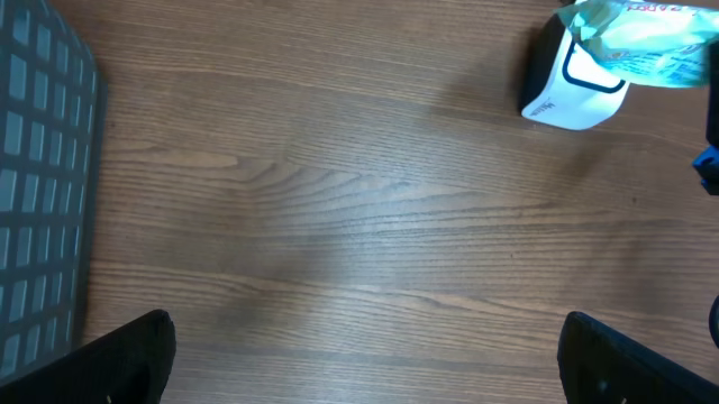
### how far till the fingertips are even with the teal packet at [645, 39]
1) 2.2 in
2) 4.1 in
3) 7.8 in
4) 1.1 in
3

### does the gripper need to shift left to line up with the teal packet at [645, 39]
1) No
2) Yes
1

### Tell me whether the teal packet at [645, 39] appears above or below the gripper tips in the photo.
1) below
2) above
2

